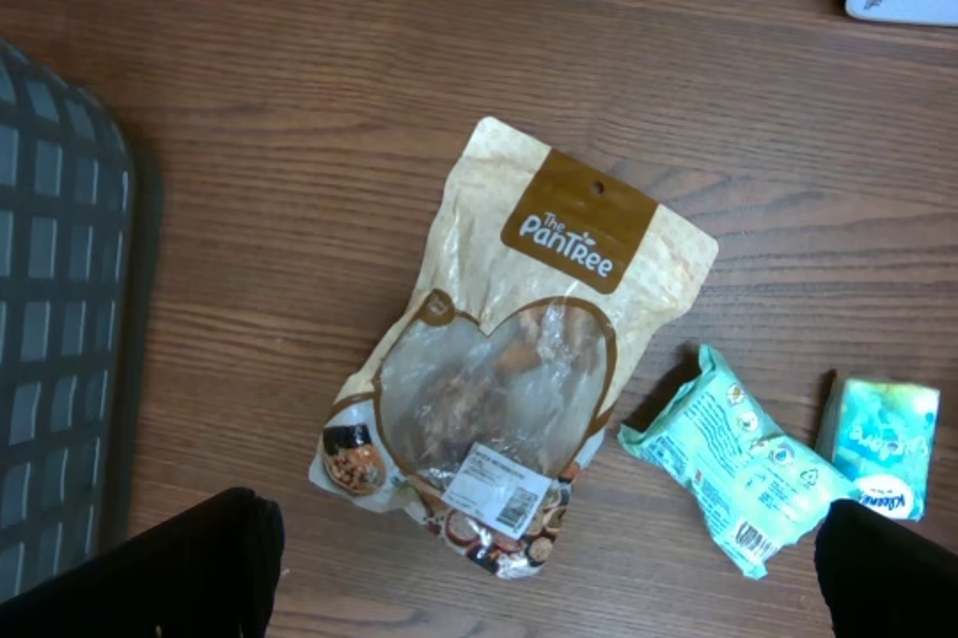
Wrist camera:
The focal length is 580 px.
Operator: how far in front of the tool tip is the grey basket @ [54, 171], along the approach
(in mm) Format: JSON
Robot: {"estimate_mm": 181}
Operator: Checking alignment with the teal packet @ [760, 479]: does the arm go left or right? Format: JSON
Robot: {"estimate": "right"}
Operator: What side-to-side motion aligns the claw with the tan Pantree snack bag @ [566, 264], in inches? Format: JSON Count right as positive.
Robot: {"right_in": 0.5}
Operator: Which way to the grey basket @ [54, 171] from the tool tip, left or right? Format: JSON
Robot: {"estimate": "left"}
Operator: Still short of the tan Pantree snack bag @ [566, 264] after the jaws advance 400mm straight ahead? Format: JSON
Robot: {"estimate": false}
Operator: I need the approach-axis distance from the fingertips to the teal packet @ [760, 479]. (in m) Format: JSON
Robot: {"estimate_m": 0.170}
